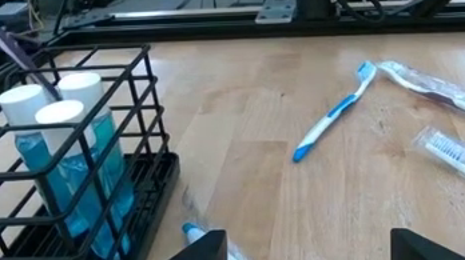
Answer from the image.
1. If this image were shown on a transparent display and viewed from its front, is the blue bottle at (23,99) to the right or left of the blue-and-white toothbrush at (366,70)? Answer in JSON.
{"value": "left"}
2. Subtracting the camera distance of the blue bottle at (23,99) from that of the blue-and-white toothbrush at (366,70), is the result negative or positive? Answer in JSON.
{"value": "positive"}
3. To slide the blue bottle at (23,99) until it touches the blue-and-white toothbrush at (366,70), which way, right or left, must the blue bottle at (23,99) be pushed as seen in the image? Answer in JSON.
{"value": "right"}
